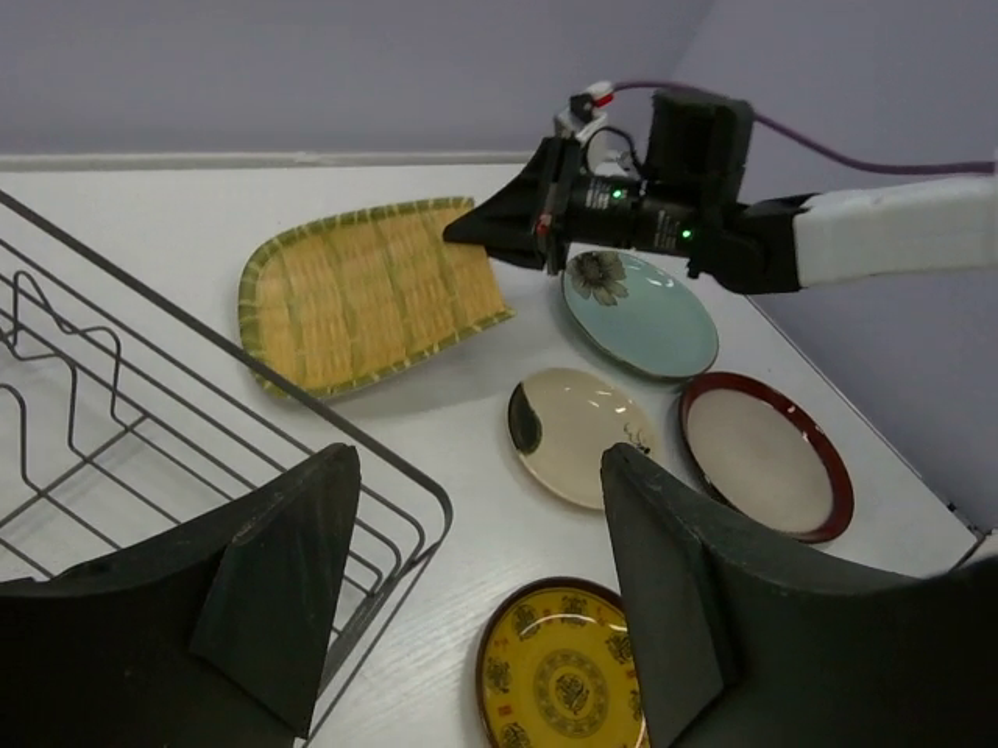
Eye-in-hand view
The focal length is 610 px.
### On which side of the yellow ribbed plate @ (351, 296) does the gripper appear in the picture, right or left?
Right.

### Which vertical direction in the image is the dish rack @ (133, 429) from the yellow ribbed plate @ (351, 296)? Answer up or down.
Down.

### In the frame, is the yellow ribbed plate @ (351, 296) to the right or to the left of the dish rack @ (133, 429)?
Right.

